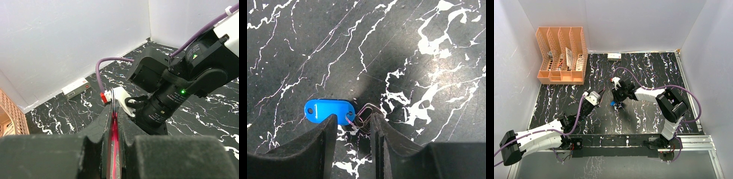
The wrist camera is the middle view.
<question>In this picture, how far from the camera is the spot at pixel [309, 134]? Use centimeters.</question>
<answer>roughly 9.6 centimeters</answer>
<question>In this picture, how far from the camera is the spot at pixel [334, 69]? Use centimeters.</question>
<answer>roughly 15.7 centimeters</answer>
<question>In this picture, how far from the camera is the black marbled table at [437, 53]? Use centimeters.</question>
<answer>roughly 13.8 centimeters</answer>
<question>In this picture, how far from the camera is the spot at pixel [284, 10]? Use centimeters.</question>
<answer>roughly 15.8 centimeters</answer>
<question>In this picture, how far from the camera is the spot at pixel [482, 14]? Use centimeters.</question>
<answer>roughly 12.8 centimeters</answer>
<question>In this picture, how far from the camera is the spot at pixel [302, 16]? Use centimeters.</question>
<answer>roughly 15.6 centimeters</answer>
